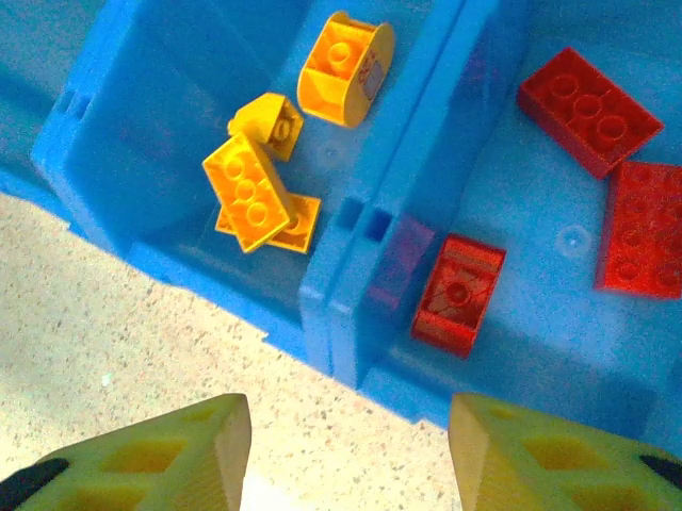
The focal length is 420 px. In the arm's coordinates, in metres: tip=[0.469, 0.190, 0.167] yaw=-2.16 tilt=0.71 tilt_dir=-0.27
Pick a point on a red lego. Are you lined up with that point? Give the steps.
Red lego: pixel (595, 121)
Where the gripper would land if it went straight down: (405, 381)
Offset right in the image ~ 0.098 m
Offset up in the image ~ 0.127 m
Image right, in the arm's axes = (cos(yaw), sin(yaw)) = (cos(-2.16), sin(-2.16)) = (-0.556, -0.831)
Image up, in the arm's axes = (-sin(yaw), cos(yaw)) = (0.831, -0.556)
Move = offset right * image right + offset up * image up = 0.098 * (-0.556, -0.831) + 0.127 * (0.831, -0.556) = (0.051, -0.152) m
Goal = tip + move = (0.469, 0.190) + (0.051, -0.152) = (0.520, 0.038) m
Length of the move = sqrt(0.051**2 + (-0.152)**2) = 0.160 m
Lined up (within 0.02 m)? 0.160 >= 0.02, so no
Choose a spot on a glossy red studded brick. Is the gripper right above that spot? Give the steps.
Glossy red studded brick: pixel (640, 254)
Where the gripper would land if it went straight down: (405, 381)
Offset right in the image ~ 0.109 m
Offset up in the image ~ 0.056 m
Image right, in the arm's axes = (cos(yaw), sin(yaw)) = (cos(-2.16), sin(-2.16)) = (-0.556, -0.831)
Image up, in the arm's axes = (-sin(yaw), cos(yaw)) = (0.831, -0.556)
Move = offset right * image right + offset up * image up = 0.109 * (-0.556, -0.831) + 0.056 * (0.831, -0.556) = (-0.014, -0.122) m
Goal = tip + move = (0.469, 0.190) + (-0.014, -0.122) = (0.455, 0.068) m
Length of the move = sqrt((-0.014)**2 + (-0.122)**2) = 0.123 m
Lined up (within 0.02 m)? 0.123 >= 0.02, so no
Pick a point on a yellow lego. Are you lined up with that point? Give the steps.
Yellow lego: pixel (346, 66)
Where the gripper would land if it went straight down: (405, 381)
Offset right in the image ~ -0.027 m
Offset up in the image ~ 0.171 m
Image right, in the arm's axes = (cos(yaw), sin(yaw)) = (cos(-2.16), sin(-2.16)) = (-0.556, -0.831)
Image up, in the arm's axes = (-sin(yaw), cos(yaw)) = (0.831, -0.556)
Move = offset right * image right + offset up * image up = -0.027 * (-0.556, -0.831) + 0.171 * (0.831, -0.556) = (0.157, -0.073) m
Goal = tip + move = (0.469, 0.190) + (0.157, -0.073) = (0.626, 0.117) m
Length of the move = sqrt(0.157**2 + (-0.073)**2) = 0.173 m
Lined up (within 0.02 m)? 0.173 >= 0.02, so no
